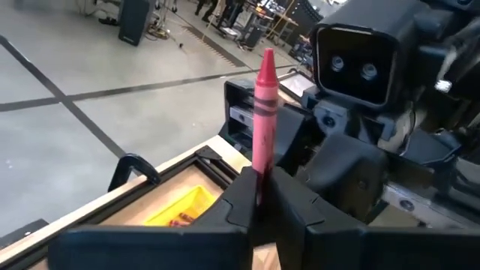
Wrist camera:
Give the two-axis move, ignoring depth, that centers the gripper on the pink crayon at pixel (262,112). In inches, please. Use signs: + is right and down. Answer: (-0.1, -1.3)
